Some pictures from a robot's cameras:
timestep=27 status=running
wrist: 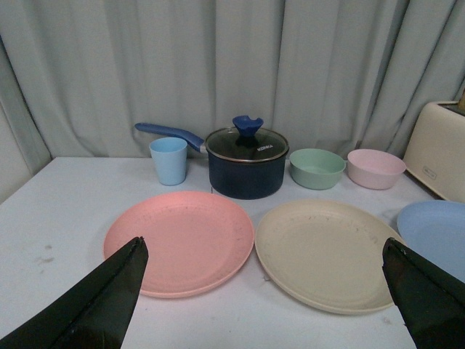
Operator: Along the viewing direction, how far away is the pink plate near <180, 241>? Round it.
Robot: approx. 0.46 metres
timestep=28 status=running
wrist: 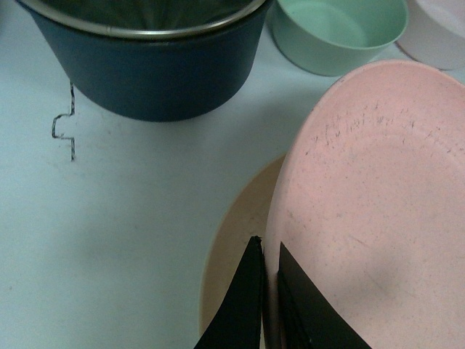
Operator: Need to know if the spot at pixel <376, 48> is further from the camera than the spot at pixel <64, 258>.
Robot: yes
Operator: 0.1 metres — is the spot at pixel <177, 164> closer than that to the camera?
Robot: no
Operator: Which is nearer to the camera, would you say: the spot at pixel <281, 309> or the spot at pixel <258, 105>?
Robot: the spot at pixel <281, 309>
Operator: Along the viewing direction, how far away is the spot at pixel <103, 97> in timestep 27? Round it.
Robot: approx. 0.61 metres
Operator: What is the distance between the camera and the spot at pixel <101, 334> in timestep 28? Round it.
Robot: approx. 0.16 metres
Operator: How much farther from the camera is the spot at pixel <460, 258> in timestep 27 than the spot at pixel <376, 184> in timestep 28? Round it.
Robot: 0.29 metres
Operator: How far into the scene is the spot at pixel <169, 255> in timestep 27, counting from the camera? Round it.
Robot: approx. 0.44 metres
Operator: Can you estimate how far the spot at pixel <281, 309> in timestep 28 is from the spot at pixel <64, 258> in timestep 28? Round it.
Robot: approx. 0.15 metres
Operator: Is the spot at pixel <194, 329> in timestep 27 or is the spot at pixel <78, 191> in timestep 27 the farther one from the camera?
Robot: the spot at pixel <78, 191> in timestep 27
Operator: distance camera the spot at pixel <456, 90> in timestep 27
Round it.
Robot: approx. 0.61 metres
